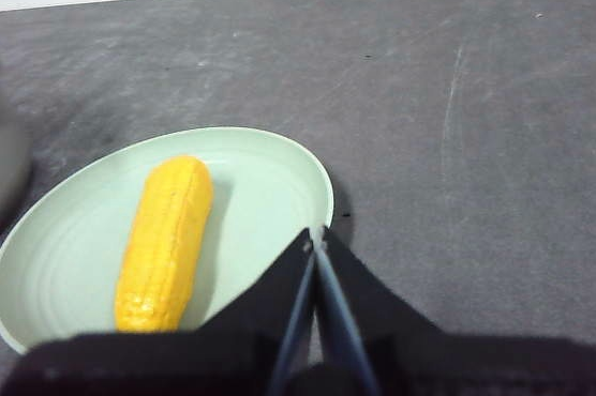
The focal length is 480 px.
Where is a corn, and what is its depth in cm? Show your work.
Position in the image: (163, 248)
Edge pixels: (130, 237), (198, 252)
Apparent span = √((198 - 130)² + (252 - 237)²) = 70 px
Physical span ≈ 3.7 cm
Distance from the camera = focal length × physical span / apparent span = 480 × 3.7 / 70 = 25.4 cm
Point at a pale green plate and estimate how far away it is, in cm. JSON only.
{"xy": [56, 268], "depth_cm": 29.6}
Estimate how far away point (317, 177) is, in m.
0.312
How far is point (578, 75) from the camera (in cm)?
41.7
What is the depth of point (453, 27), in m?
0.541
